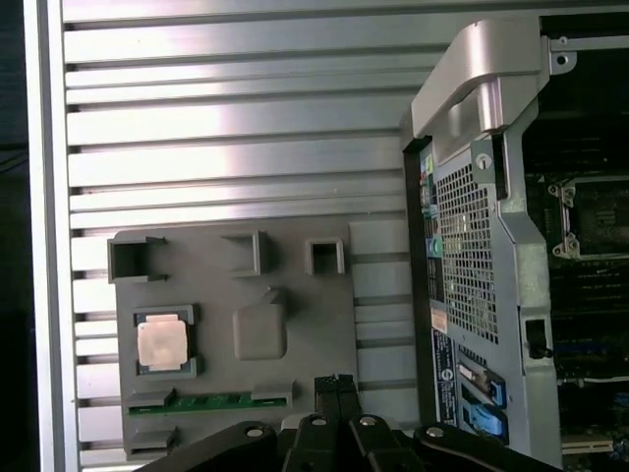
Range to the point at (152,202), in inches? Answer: About 14.5 in.
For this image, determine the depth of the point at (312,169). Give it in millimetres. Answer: About 370 mm.
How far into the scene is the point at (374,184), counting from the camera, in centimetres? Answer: About 37.1 cm.
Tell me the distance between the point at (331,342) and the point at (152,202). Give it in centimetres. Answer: About 21.4 cm.
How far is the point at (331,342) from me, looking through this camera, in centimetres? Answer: About 36.0 cm.
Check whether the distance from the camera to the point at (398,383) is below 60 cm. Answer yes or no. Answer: Yes.
